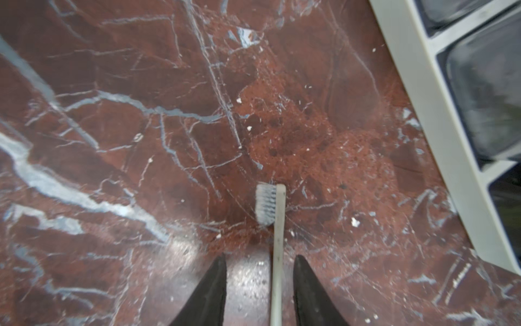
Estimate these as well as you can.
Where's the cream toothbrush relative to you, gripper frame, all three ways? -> Approximately 0.007 m to the right, 0.022 m up and 0.028 m forward.
